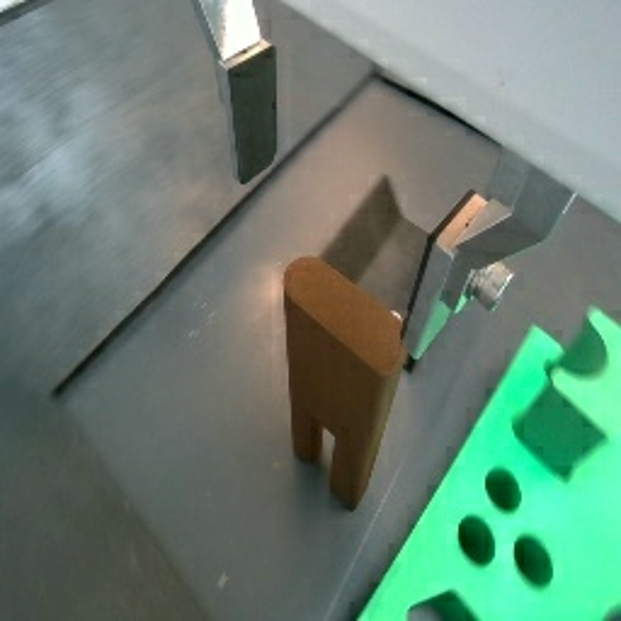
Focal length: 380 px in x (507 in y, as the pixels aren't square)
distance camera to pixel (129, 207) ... 0.353m
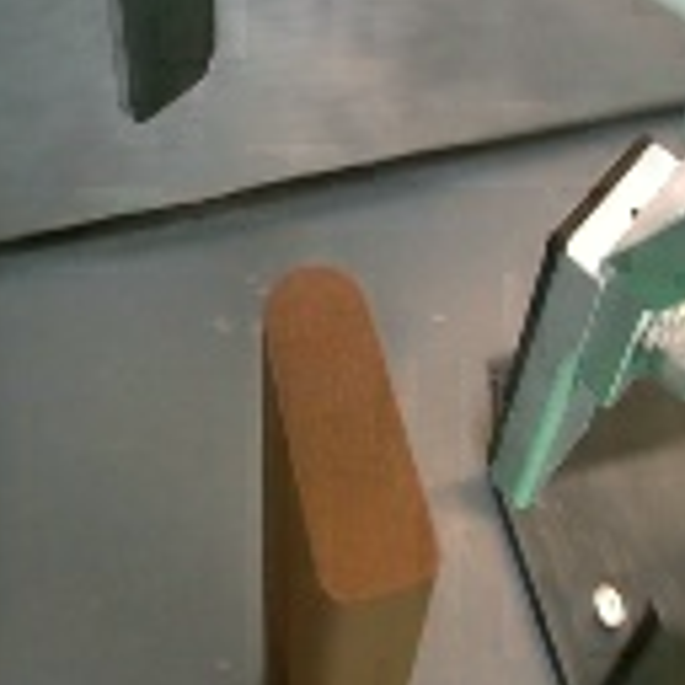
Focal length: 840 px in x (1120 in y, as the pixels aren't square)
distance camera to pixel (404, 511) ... 0.162m
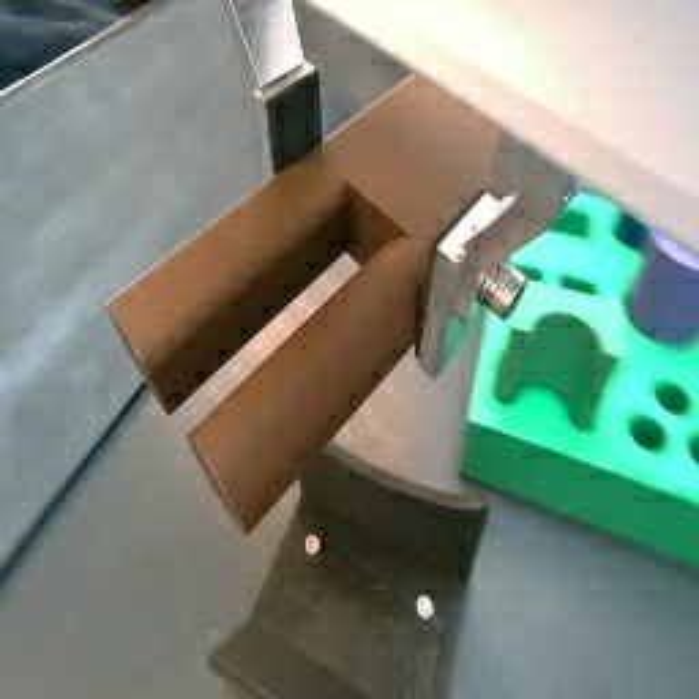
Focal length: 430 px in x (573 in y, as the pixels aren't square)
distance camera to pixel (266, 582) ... 0.271m
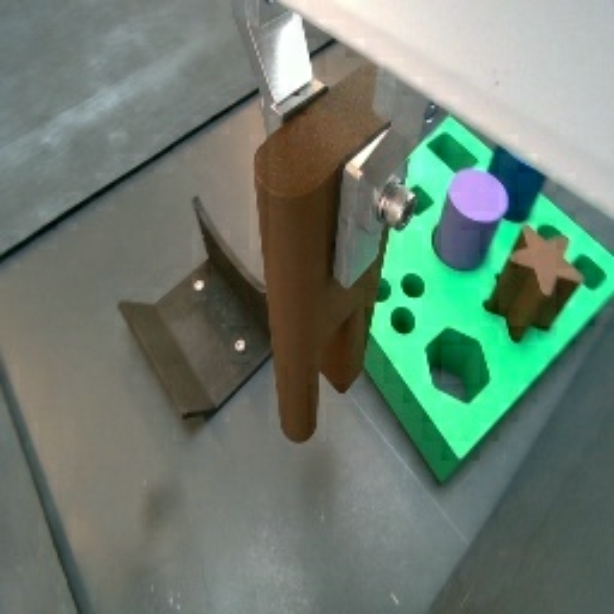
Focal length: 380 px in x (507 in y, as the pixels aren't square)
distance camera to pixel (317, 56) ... 0.614m
